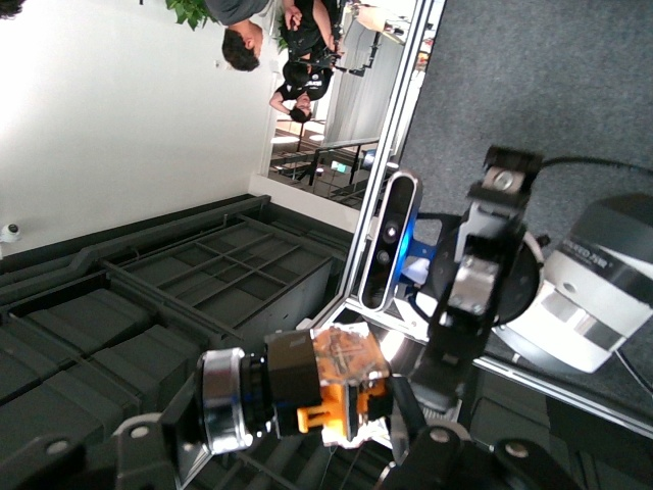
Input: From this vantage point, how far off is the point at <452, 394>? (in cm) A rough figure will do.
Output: around 28 centimeters
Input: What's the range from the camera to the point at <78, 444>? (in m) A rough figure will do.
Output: around 0.10 meters
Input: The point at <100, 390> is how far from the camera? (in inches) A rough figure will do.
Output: around 105 inches
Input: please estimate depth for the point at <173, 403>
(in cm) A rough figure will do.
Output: around 13 centimeters
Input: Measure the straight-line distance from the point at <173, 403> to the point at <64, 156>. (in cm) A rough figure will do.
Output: around 421 centimeters
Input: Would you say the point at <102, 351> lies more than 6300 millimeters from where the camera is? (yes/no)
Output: no
